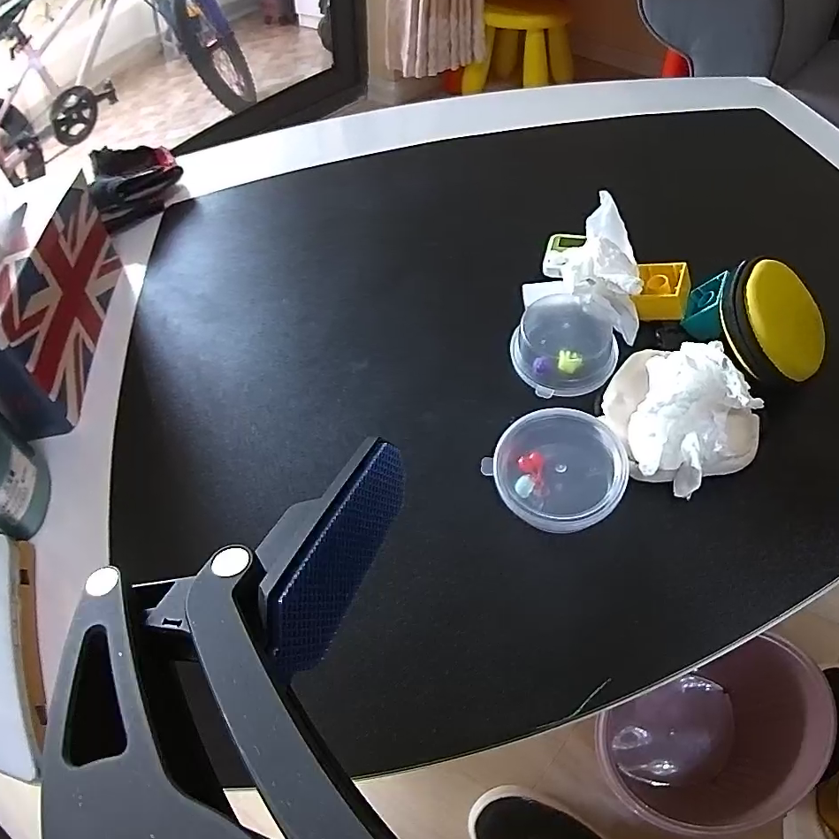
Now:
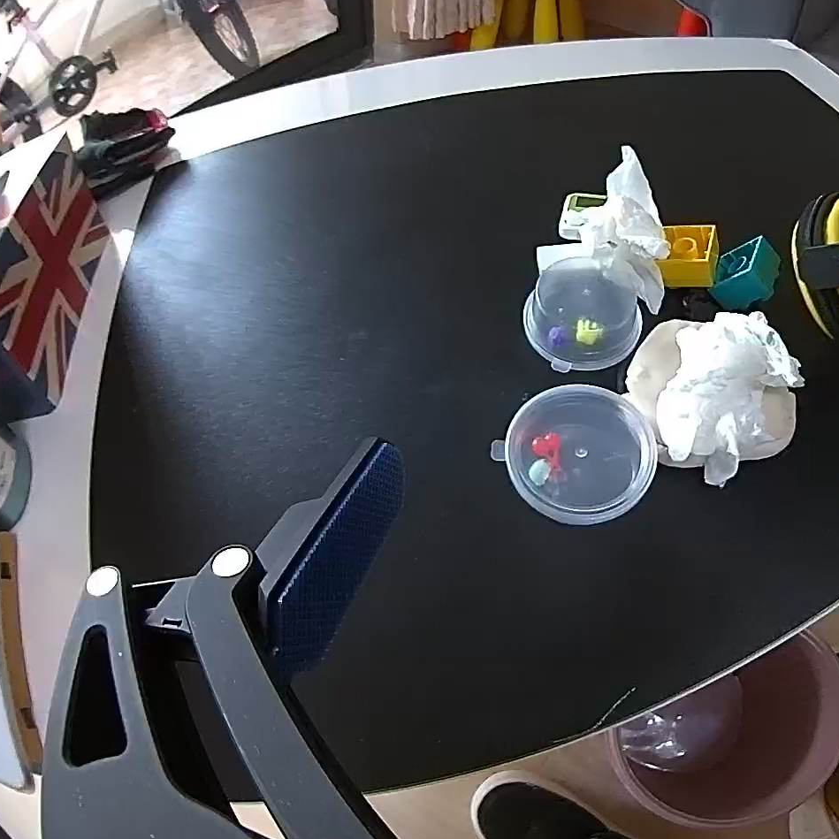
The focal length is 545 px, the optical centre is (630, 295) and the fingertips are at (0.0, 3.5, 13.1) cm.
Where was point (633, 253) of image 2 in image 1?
[609, 290]
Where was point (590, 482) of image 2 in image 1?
[570, 495]
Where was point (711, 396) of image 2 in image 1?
[676, 417]
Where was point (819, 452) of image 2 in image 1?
[779, 468]
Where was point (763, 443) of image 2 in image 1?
[725, 459]
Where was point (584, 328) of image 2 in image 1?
[565, 358]
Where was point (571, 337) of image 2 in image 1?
[553, 366]
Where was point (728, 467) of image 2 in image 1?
[692, 480]
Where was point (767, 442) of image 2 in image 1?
[729, 458]
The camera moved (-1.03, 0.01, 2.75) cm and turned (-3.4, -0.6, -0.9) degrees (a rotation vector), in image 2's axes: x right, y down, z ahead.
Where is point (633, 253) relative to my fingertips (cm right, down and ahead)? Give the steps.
Match in image 1: (609, 290)
Lens distortion: small
Without the rotation = (609, 290) rotated by (3.4, 0.6, 0.9) degrees = (615, 257)
Parallax in x = 615 − 633 = -18 px
Pixels from centre = 615 − 630 = -15 px
Depth = (focal length × move right − pixels from centre × move ahead) ÷ parallax = (545 × (-1.03) − (-15) × 2.75) ÷ (-18) = (-561.35 − (-41.25)) ÷ (-18) = -520.1 ÷ (-18) = 28.9 cm
Right of the camera = (x − centre x) × depth ÷ focal length = (633 − 630) × 28.9 ÷ 545 = 0.2 cm
Down from the camera = (y − centre y) × depth ÷ focal length = (253 − 295) × 28.9 ÷ 545 = -2.2 cm
From the fingertips = (right, down, depth) − fingertips = (0.2, -2.2, 28.9) − (0.0, 3.5, 13.1) = (0.2, -5.7, 15.8) cm
Is that point where the fingertips would close? no
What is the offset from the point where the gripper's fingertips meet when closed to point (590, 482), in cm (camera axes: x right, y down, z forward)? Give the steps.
Match in image 1: (570, 495)
Lens distortion: too large to triangulate
Estimated depth ≈ 22.1 cm
Right of the camera ≈ -1.7 cm
Down from the camera ≈ 7.9 cm
From the fingertips = (right, down, depth) − fingertips = (-1.7, 7.9, 22.1) − (0.0, 3.5, 13.1) = (-1.7, 4.4, 9.0) cm
Is that point where the fingertips would close? no
